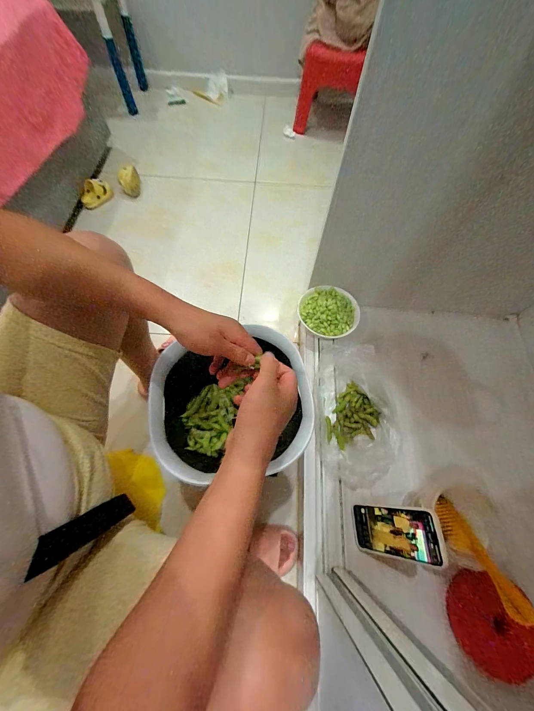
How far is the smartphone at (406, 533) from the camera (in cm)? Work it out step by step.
Edges: (354, 522), (445, 542)
Real size parallel to the image plane ~ 16.5 cm
Size in the image = sqrt((445 - 354)**2 + (542 - 522)**2) = 93 px
Focal length ~ 260 px
Depth = focal length * real size / size in the image = 260 * 16.5 / 93 = 46.1 cm
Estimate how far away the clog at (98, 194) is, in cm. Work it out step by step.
Edges: (81, 195), (113, 195)
Real size parallel to the image plane ~ 12.7 cm
Size in the image = 113 - 81 = 32 px
Depth = focal length * real size / size in the image = 260 * 12.7 / 32 = 103.2 cm
